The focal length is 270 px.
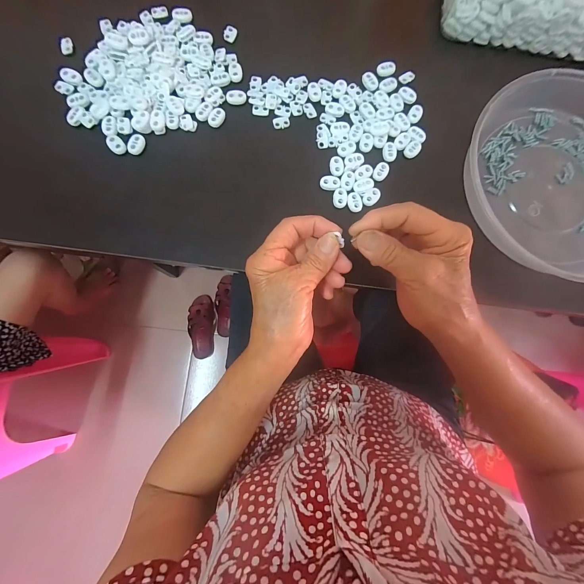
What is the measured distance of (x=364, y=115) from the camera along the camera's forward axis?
31.9 cm

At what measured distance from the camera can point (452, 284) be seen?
20.0 cm

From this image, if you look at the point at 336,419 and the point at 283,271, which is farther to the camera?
the point at 336,419

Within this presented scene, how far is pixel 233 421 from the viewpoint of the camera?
240mm

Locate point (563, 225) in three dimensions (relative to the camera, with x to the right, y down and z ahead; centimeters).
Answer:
(31.6, -7.7, 31.8)

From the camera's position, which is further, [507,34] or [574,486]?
[507,34]

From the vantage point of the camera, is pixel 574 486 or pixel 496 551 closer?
pixel 496 551

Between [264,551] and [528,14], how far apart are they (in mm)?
578

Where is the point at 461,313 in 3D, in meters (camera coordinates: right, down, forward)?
(0.125, 0.016, 0.202)

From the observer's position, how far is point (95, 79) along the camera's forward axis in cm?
30.3

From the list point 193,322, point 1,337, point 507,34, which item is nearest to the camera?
point 507,34

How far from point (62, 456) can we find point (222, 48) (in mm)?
1816

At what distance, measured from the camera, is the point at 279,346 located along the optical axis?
0.693ft

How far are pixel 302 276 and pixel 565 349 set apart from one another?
149.9 centimetres

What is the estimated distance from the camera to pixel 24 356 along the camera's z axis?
2.168 ft

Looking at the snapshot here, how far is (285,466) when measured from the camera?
9.68 inches

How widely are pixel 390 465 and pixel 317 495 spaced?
0.064 m

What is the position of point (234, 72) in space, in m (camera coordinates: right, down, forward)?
(-0.066, -0.254, 0.317)

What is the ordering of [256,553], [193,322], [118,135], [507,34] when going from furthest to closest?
[193,322], [507,34], [118,135], [256,553]

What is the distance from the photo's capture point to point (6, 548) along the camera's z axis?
1173 mm

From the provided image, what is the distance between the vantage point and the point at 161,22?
321 millimetres

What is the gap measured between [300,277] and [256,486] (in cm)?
17.9

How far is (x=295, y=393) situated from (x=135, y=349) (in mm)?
854
